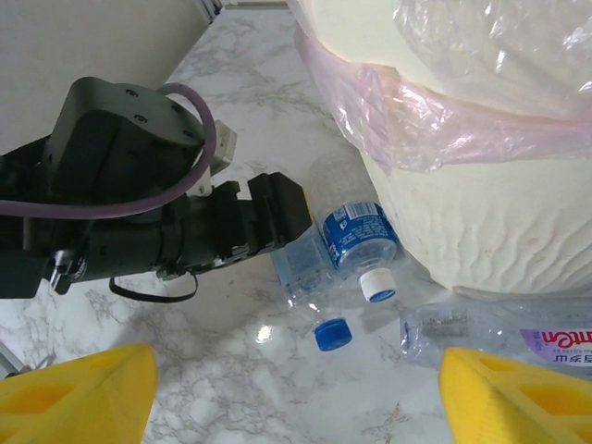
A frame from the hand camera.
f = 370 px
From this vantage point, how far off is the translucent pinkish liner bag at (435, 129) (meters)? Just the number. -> 0.135
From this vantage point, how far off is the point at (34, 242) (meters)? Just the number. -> 0.187
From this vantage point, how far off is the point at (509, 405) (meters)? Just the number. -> 0.064
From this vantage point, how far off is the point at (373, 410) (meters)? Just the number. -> 0.318
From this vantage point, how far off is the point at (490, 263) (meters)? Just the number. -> 0.243
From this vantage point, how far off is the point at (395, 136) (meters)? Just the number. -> 0.150
